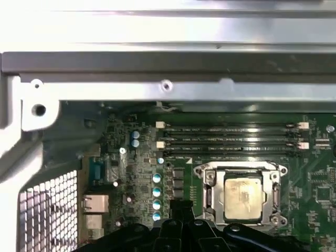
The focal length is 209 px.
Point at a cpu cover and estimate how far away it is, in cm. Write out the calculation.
Pixel: (240, 170)
Edge pixels: (203, 196), (280, 196)
Size in pixels = 280 - 203 = 77 px
Real size: about 8.2 cm
Depth = focal length * real size / size in pixels = 209 * 8.2 / 77 = 22.3 cm
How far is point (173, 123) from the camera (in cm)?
22.5
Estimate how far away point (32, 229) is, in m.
0.129
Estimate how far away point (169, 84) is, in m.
0.079
